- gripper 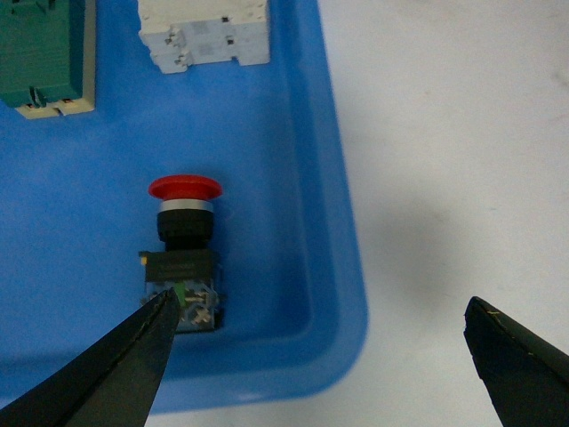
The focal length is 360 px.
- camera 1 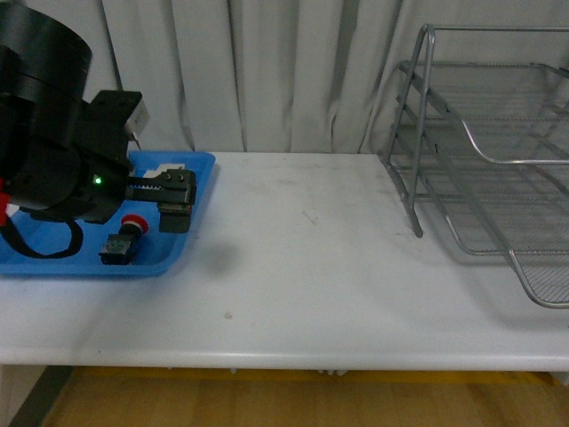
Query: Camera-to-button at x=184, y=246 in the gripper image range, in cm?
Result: around 17.3 cm
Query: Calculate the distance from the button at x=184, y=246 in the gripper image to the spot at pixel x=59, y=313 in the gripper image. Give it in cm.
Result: around 8.7 cm
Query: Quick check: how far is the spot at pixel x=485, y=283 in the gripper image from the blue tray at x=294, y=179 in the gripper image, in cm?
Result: around 12.5 cm
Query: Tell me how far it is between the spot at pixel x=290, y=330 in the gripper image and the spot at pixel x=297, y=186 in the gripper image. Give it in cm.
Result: around 8.2 cm
